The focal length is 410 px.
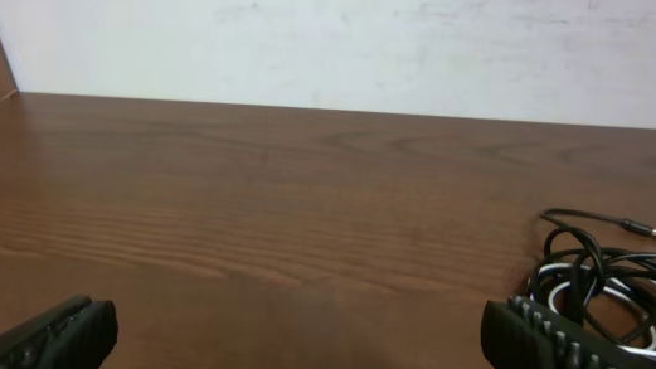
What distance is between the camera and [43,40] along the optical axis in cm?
58.1

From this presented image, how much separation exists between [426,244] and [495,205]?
0.342 ft

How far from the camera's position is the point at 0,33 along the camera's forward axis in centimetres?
57.9

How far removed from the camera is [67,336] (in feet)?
0.24

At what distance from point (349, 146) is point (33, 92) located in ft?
1.75

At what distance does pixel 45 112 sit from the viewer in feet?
1.86

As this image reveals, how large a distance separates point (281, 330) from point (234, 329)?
0.107 ft

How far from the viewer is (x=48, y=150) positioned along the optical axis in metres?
0.48

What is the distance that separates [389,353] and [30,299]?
26.5 centimetres

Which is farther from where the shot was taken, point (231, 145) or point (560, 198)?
point (231, 145)

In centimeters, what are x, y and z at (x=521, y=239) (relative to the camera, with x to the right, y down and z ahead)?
(17.4, 5.0, 38.0)

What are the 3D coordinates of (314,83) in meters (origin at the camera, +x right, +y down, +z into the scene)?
(-0.021, -0.145, 0.587)

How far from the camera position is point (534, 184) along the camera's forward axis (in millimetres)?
462

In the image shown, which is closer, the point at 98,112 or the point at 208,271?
the point at 208,271

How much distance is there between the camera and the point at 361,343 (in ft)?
0.92

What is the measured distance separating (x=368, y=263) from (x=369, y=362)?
9.0 centimetres

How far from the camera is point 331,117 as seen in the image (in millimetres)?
585

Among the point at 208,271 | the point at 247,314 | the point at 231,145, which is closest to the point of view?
the point at 247,314

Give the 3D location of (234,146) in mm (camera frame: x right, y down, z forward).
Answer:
(-117, -47, 503)

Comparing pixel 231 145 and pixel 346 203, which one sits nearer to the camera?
pixel 346 203

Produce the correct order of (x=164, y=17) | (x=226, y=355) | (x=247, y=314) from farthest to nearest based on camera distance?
(x=164, y=17) → (x=247, y=314) → (x=226, y=355)

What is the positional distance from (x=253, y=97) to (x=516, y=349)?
567 millimetres

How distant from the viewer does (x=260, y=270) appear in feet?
1.09
